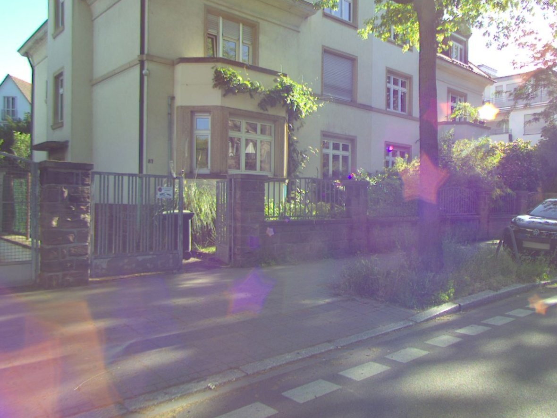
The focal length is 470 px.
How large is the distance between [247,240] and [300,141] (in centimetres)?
839

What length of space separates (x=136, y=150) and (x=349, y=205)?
21.1 feet

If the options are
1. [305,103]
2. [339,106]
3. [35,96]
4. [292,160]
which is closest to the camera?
[305,103]

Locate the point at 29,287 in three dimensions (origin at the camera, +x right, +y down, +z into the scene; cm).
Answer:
(-360, 110, 703)

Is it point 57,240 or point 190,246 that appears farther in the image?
point 190,246

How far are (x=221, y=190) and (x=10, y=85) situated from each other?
5475cm

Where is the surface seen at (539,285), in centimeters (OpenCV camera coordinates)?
(481, 135, 840)

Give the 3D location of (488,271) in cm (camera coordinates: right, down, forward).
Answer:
(370, 105, 809)

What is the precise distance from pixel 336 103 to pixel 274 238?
9.86 m

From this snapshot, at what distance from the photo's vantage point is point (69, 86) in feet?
53.2

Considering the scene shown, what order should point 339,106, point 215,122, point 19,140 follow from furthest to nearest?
point 19,140 → point 339,106 → point 215,122

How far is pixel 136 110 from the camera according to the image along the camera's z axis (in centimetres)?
1375

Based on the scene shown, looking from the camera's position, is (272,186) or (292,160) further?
(292,160)

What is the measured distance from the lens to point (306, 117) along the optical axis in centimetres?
1722

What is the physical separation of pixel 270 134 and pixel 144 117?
379 centimetres

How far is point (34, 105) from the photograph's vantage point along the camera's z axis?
22.5 m

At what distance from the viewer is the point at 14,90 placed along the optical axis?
5457 centimetres

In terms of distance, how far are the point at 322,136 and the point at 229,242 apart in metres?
9.31

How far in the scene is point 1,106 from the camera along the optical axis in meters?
54.8

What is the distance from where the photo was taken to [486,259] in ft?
27.9

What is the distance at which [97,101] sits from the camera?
1613 centimetres

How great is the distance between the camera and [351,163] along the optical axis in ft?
62.8

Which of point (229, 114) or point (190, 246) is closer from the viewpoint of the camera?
point (190, 246)
